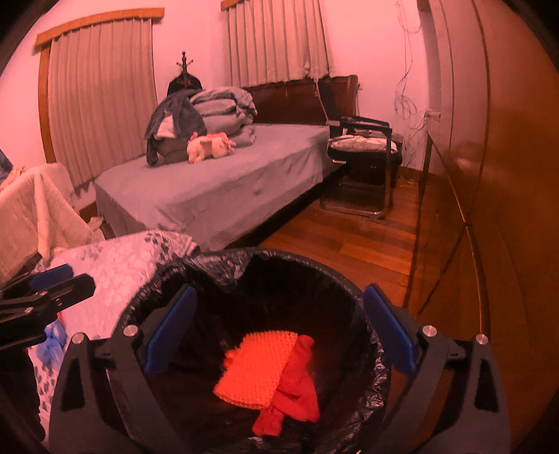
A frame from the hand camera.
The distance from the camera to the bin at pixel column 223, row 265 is 13 inches.
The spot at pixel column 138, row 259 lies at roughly 14 inches from the camera.
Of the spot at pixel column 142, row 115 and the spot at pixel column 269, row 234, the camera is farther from the spot at pixel column 142, row 115.
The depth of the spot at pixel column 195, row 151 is 46 inches.
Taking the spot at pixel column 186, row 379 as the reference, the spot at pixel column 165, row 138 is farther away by 39 inches.
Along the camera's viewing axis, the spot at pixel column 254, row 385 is 9 inches out.
